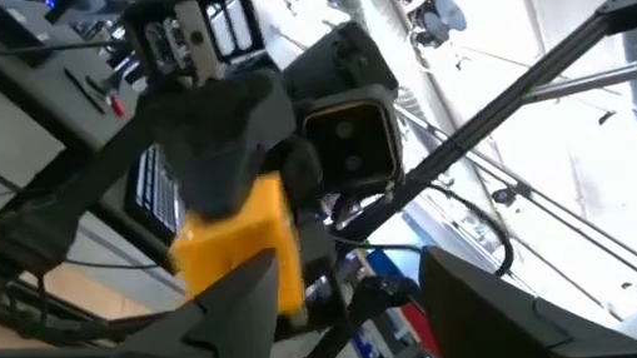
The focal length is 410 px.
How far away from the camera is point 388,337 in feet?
11.871

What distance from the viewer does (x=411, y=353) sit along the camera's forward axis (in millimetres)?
3307

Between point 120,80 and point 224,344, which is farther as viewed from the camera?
point 120,80

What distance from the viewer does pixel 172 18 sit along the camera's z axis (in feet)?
0.596

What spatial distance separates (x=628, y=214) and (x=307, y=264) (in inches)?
163.60

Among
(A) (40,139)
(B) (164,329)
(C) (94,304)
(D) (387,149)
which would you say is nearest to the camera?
(B) (164,329)

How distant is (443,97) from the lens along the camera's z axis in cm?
475.0

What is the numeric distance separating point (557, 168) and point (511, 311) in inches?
173.70

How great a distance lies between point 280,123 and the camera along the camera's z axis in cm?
17.7

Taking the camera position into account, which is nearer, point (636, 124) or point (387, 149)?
point (387, 149)

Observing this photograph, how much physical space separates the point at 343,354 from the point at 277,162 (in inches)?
167.35

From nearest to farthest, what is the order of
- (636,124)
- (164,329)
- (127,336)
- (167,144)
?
(164,329) < (167,144) < (127,336) < (636,124)

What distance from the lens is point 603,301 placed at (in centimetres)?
449.4

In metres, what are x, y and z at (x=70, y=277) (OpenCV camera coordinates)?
(-0.434, 0.172, 0.690)

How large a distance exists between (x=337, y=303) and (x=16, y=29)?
881 mm

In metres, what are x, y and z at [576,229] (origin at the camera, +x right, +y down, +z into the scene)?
(1.797, 0.354, 2.839)

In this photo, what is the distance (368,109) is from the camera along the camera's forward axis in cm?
21.4

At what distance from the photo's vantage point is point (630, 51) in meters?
1.966

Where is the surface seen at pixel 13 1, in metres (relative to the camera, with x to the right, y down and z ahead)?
(-0.620, -0.360, 0.808)

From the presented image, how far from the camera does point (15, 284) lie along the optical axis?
1.834 feet

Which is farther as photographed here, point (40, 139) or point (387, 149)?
point (40, 139)

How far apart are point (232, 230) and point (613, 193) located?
4114mm

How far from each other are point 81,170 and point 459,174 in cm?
519.3
